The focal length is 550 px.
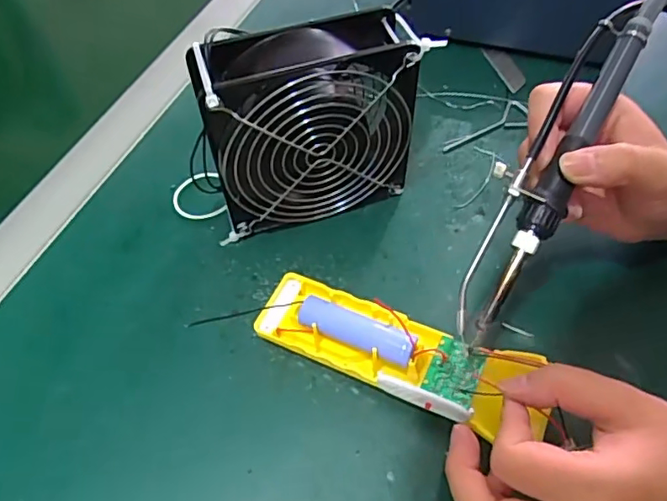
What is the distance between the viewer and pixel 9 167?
46.10 inches

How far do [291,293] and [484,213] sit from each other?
14.3 cm

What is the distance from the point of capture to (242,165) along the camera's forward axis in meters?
0.311

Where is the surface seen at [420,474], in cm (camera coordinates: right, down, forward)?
(4.5, 11.5, 28.3)

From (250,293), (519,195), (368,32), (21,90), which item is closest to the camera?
(519,195)

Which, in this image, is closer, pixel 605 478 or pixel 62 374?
pixel 605 478

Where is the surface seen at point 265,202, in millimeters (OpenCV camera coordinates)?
(-42, -30, 340)

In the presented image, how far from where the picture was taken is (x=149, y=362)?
321 mm

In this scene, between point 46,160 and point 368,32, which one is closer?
point 368,32

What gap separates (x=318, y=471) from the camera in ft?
0.946

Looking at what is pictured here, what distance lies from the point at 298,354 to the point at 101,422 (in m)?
0.112

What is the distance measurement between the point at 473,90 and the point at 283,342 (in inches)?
10.17

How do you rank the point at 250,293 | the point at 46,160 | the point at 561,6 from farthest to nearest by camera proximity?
the point at 46,160
the point at 561,6
the point at 250,293

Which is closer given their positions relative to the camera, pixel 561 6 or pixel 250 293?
pixel 250 293

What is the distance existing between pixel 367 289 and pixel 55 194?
237 mm

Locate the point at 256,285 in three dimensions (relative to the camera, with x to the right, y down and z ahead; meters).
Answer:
(-0.049, 0.022, 0.347)

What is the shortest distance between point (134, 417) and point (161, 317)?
6.0cm

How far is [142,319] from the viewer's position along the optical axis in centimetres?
33.5

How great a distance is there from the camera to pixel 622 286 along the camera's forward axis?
0.336 m

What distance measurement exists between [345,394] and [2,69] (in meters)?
0.951

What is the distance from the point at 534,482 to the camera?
8.66 inches

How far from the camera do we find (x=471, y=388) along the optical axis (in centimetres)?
27.7

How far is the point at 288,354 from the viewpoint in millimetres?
319
